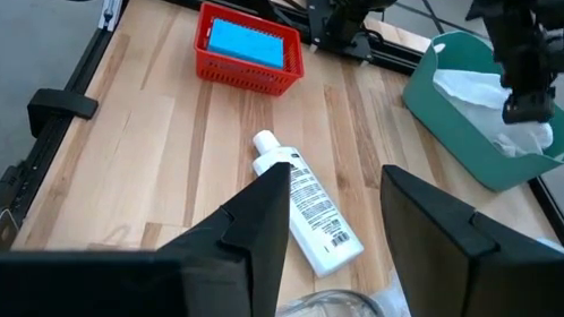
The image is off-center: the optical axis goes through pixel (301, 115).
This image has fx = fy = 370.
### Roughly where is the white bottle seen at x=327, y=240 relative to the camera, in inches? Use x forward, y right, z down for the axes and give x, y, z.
[15.2, 1.1, 5.1]

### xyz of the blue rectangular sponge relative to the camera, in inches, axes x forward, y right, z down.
[19.8, -3.3, -4.0]

